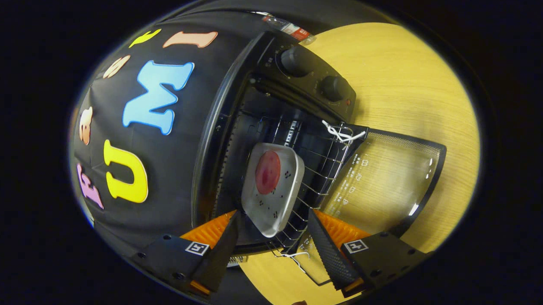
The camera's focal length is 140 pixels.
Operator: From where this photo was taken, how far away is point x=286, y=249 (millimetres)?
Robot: 180
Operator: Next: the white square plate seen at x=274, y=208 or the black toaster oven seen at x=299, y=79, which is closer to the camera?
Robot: black toaster oven
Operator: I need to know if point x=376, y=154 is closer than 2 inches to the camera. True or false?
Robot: False.
